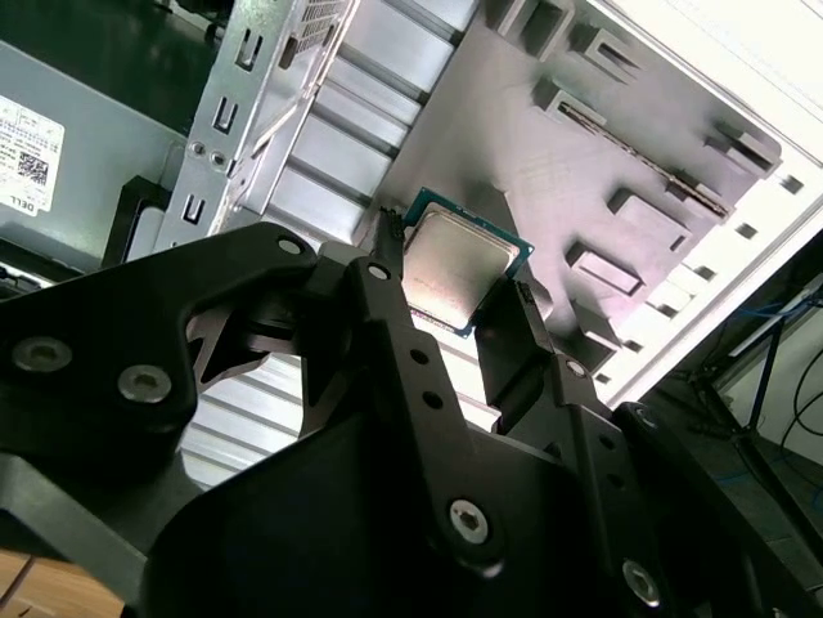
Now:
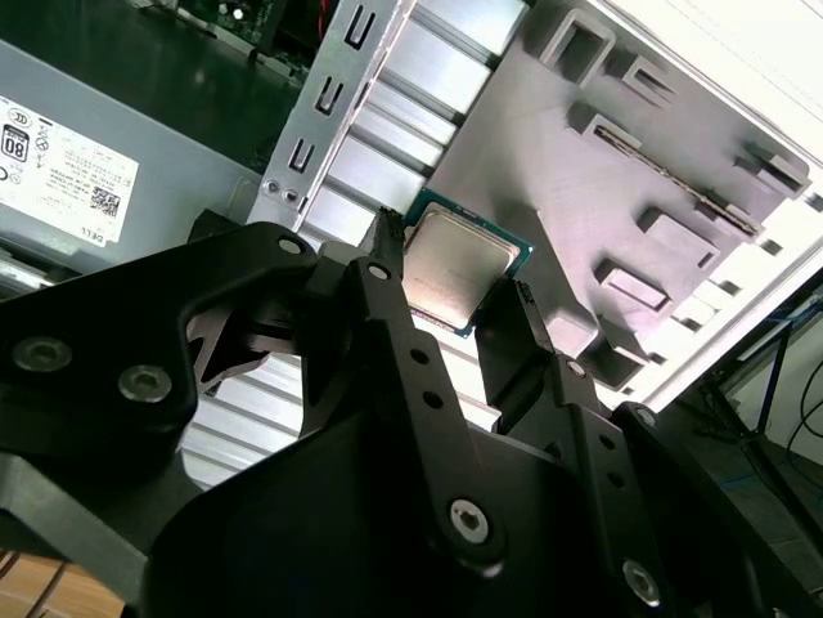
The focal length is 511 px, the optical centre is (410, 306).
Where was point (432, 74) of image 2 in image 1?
[393, 49]
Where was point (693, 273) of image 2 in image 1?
[666, 257]
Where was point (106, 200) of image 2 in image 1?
[33, 166]
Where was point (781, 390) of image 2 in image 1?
[774, 387]
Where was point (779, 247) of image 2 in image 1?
[754, 231]
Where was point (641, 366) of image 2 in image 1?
[613, 351]
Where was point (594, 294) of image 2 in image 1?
[567, 278]
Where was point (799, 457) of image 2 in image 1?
[793, 455]
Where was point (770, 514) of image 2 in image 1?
[766, 512]
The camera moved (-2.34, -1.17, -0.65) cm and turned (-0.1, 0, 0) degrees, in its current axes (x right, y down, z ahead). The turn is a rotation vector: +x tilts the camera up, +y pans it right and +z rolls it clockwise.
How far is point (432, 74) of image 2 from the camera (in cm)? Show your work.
Match in image 1: (393, 49)
Lens distortion: small
Without the rotation = (393, 49) rotated by (0.1, 0, 0) degrees = (393, 48)
Parallax in x = 393 - 432 = -39 px
Pixels from centre = 393 - 410 = -17 px
Depth = (focal length * move right - pixels from centre * move ahead) / parallax = (511 * (-2.34) - (-17) * (-0.65)) / (-39) = (-1195.74 - 11.05) / (-39) = -1206.79 / (-39) = 30.9 cm
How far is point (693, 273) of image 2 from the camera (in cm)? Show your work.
Match in image 1: (666, 257)
Lens distortion: small
Without the rotation = (666, 257) rotated by (0.1, 0, 0) degrees = (666, 256)
Parallax in x = 666 - 693 = -27 px
Pixels from centre = 666 - 410 = 256 px
Depth = (focal length * move right - pixels from centre * move ahead) / parallax = (511 * (-2.34) - 256 * (-0.65)) / (-27) = (-1195.74 - (-166.4)) / (-27) = -1029.34 / (-27) = 38.1 cm
